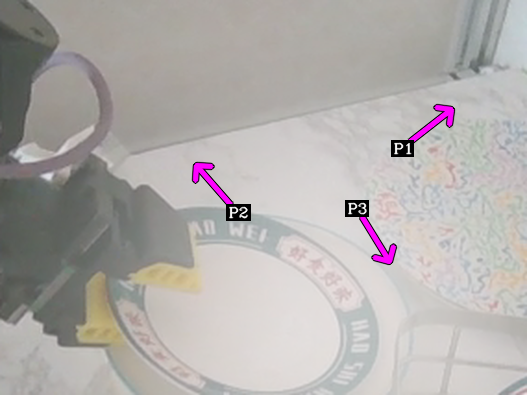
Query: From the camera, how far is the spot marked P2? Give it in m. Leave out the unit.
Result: 0.677
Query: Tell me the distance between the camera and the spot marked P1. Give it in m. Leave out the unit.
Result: 0.748
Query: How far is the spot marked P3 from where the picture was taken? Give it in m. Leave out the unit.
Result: 0.580
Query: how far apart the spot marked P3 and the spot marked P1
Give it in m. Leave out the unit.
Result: 0.233
